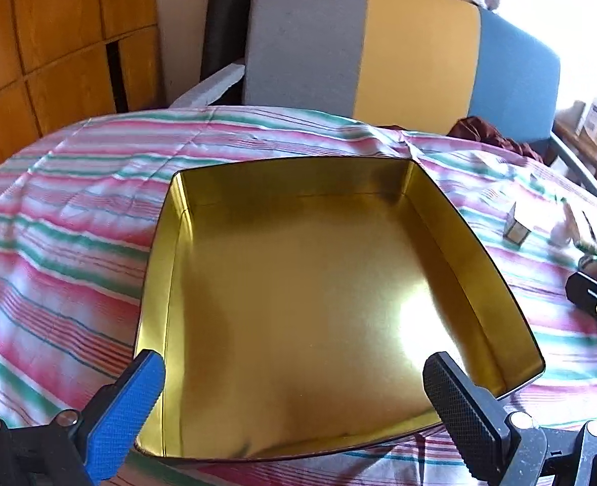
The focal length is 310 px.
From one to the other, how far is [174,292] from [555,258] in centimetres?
48.5

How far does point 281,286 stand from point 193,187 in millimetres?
153

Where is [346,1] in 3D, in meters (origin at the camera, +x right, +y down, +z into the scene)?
(0.157, -0.774, 0.763)

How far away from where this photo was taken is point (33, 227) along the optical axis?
0.307 m

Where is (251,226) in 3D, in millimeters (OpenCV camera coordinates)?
(-50, -18, 326)

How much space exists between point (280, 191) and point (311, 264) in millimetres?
107

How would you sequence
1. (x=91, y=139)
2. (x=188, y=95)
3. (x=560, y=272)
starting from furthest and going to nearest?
1. (x=188, y=95)
2. (x=91, y=139)
3. (x=560, y=272)

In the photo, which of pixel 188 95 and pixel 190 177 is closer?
pixel 190 177

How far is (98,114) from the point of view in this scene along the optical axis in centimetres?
87.7

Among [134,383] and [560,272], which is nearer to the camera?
[134,383]

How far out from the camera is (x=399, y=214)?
35.3 centimetres

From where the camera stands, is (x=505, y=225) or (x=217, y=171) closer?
(x=217, y=171)

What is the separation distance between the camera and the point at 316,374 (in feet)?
0.706

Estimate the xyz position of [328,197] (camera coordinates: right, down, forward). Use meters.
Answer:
(0.035, -0.054, 0.367)

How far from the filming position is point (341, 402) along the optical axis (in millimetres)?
201

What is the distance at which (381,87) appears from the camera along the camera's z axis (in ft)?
2.916

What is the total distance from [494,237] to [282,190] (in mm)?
274

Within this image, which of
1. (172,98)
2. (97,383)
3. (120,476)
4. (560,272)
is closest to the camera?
(120,476)

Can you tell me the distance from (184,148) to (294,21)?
0.704 m

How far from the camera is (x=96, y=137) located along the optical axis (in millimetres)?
501

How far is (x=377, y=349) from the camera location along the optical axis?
232 millimetres

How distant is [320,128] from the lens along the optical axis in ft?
1.656

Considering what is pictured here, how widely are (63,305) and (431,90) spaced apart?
1065 mm
